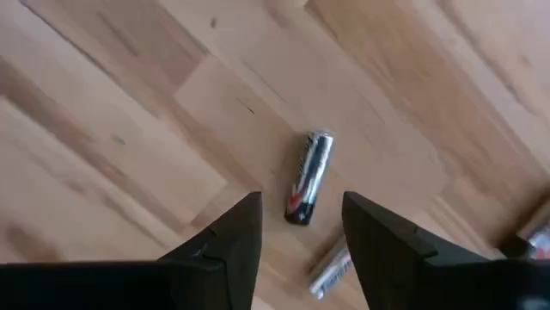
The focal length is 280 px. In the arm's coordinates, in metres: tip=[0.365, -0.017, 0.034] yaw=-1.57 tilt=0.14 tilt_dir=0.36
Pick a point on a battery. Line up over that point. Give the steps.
Battery: pixel (315, 156)
Where the gripper would land: (304, 178)
Gap right in the image ~ 0.006 m
Gap up in the image ~ 0.012 m
Image right, in the arm's axes = (cos(yaw), sin(yaw)) = (cos(-1.57), sin(-1.57)) = (0.001, -1.000)
Image up, in the arm's axes = (-sin(yaw), cos(yaw)) = (1.000, 0.001)
Move = gap right * image right + gap up * image up = 0.006 * (0.001, -1.000) + 0.012 * (1.000, 0.001) = (0.012, -0.006) m
Goal = tip + move = (0.365, -0.017) + (0.012, -0.006) = (0.377, -0.023) m
Distance to move = sqrt(0.012**2 + (-0.006)**2) = 0.013 m
Lined up already (within 0.02 m)? 0.013 < 0.02, so yes
